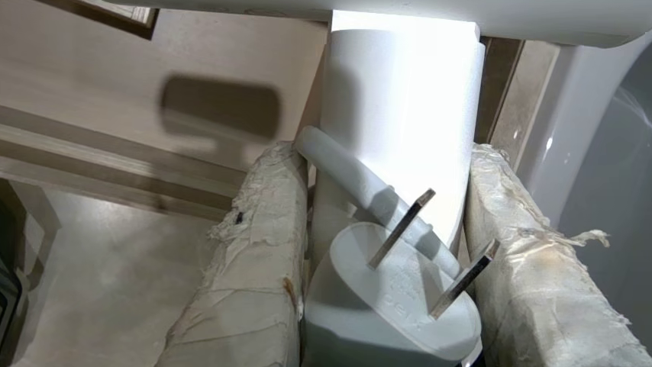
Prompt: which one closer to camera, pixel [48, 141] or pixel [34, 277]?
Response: pixel [48, 141]

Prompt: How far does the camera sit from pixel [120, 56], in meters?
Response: 0.652

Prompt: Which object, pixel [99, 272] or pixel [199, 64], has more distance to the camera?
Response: pixel [99, 272]

